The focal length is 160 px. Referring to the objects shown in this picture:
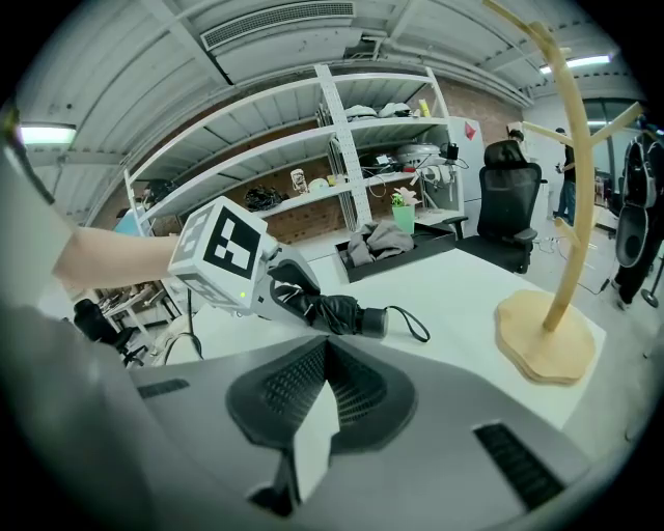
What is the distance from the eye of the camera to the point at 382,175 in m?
1.029

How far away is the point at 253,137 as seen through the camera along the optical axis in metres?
1.286

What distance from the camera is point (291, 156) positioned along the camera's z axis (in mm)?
1231

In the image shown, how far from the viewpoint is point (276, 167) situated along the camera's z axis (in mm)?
1435

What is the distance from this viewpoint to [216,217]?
10.7 centimetres

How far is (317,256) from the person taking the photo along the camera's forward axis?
45.17 inches

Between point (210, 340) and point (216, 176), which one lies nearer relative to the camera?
point (210, 340)

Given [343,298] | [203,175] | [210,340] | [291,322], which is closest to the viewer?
[291,322]

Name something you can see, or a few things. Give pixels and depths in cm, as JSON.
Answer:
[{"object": "umbrella", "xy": [338, 310], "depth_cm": 21.4}]

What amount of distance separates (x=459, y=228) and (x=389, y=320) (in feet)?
4.163

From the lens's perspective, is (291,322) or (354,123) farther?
(354,123)

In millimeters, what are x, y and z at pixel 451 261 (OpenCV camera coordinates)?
(276, 2, 307)

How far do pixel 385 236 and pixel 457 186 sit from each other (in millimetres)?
1380

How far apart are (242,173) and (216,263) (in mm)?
1575

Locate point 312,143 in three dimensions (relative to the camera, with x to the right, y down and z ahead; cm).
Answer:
(-14.2, -91.5, 105.5)

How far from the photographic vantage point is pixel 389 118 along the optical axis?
0.875 m

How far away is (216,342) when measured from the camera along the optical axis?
10.55 inches

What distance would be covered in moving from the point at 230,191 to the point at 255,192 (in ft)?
2.488
